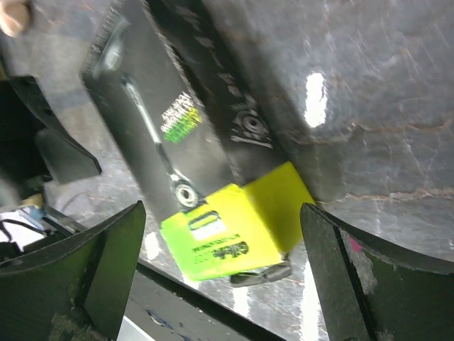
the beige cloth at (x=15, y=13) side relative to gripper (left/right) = left
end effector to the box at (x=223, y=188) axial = 0.5 in
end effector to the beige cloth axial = 11.5 in
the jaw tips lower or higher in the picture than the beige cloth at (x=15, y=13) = lower
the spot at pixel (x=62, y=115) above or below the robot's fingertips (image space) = above
